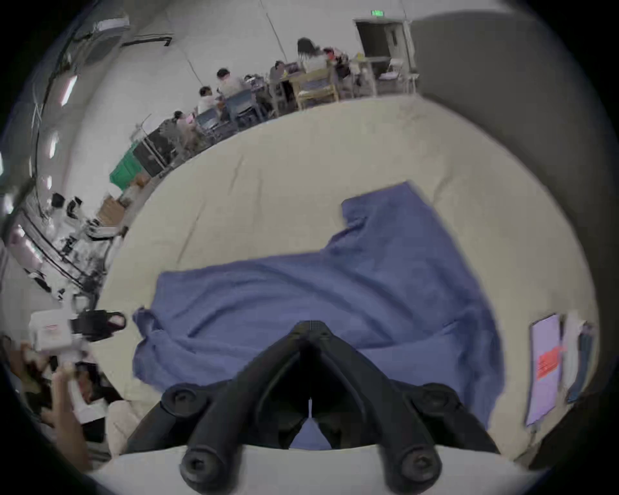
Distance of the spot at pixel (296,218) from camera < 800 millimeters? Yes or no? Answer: Yes.
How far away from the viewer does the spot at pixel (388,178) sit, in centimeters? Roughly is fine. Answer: Approximately 35 centimeters.
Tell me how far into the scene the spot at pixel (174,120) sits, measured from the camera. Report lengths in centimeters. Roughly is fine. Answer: Approximately 235 centimeters.
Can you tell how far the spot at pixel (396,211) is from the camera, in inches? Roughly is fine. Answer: Approximately 11 inches.
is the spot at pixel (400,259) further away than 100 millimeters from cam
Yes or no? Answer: Yes.
